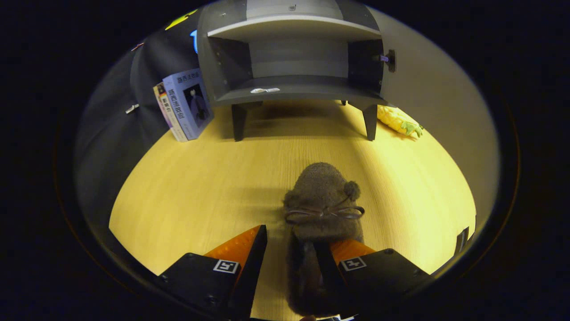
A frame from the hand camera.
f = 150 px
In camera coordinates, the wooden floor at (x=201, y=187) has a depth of 23.4 cm.
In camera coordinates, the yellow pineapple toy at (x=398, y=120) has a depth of 29.7 cm.
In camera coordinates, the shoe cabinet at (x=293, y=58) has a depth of 36.4 cm.
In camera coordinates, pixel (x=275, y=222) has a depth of 18.2 cm.
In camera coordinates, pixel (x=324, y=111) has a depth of 39.7 cm.
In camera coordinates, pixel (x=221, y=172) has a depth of 25.6 cm.
